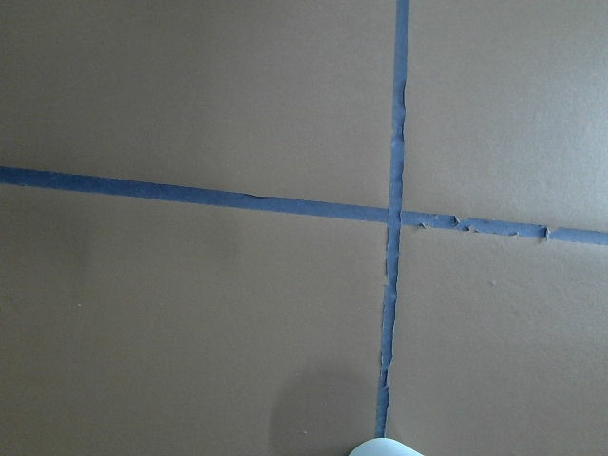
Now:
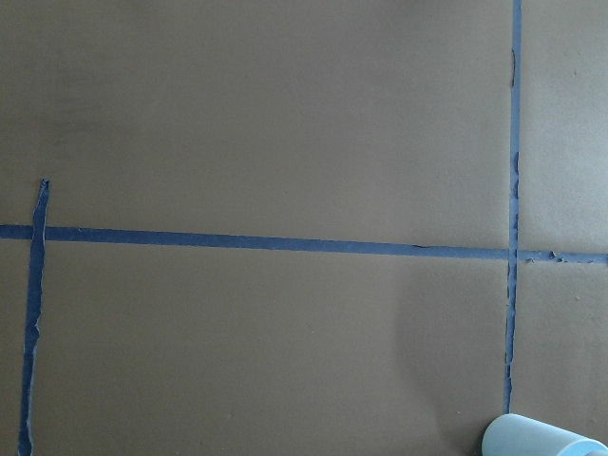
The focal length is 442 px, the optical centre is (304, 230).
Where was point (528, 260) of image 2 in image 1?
[418, 226]
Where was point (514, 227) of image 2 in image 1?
[397, 180]
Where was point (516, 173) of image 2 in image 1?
[401, 107]
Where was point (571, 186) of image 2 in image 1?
[484, 131]
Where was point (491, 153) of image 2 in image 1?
[365, 79]
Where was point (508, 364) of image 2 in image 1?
[385, 367]
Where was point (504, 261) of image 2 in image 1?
[381, 225]
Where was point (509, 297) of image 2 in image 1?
[388, 275]
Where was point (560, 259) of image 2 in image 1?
[466, 228]
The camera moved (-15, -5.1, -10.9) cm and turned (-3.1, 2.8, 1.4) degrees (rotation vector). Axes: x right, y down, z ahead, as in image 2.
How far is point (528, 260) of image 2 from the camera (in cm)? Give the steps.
Same point in image 1: (418, 226)
Lens distortion: small
Without the rotation = (418, 226) rotated by (3.1, -2.8, -1.4) degrees = (395, 200)
Parallax in x = 395 - 528 = -133 px
Pixels from centre = 395 - 304 = 91 px
Depth = (focal length * move right - pixels from centre * move ahead) / parallax = (442 * (-15) - 91 * (-10.9)) / (-133) = (-6630 - (-991.9)) / (-133) = -5638.1 / (-133) = 42.4 cm
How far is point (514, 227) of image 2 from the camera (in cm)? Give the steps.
Same point in image 1: (397, 180)
Lens distortion: small
Without the rotation = (397, 180) rotated by (3.1, -2.8, -1.4) degrees = (374, 154)
Parallax in x = 374 - 514 = -140 px
Pixels from centre = 374 - 304 = 70 px
Depth = (focal length * move right - pixels from centre * move ahead) / parallax = (442 * (-15) - 70 * (-10.9)) / (-140) = (-6630 - (-763)) / (-140) = -5867 / (-140) = 41.9 cm
